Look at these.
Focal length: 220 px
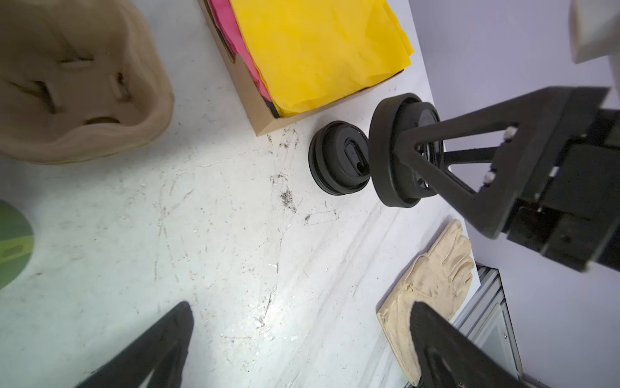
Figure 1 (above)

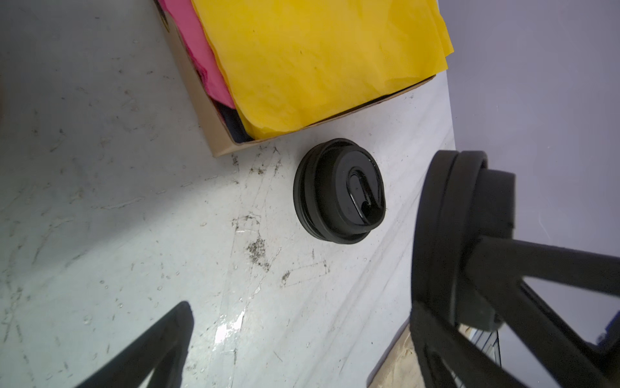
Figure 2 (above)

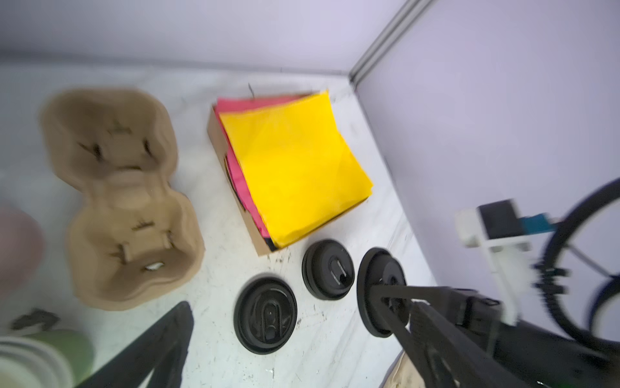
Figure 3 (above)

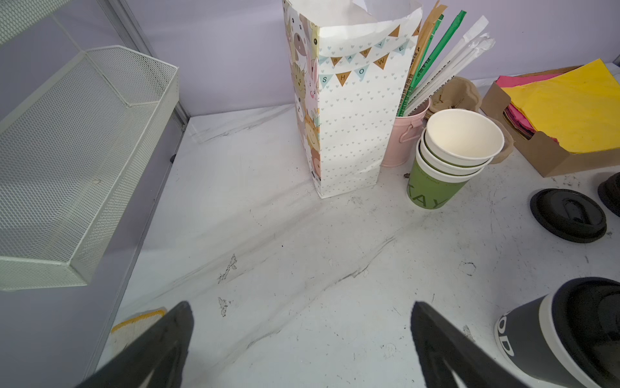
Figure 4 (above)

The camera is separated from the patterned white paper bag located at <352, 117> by 0.292 m.
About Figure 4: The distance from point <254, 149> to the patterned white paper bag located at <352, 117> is 0.290 m.
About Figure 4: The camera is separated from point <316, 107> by 0.270 m.
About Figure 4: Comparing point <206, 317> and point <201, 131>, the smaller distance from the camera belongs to point <206, 317>.
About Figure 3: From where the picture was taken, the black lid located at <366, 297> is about 0.234 m away.
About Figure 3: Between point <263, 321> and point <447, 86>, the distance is 0.529 m.
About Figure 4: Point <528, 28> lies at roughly 0.512 m from the camera.
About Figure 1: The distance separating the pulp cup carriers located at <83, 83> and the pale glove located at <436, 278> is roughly 0.493 m.
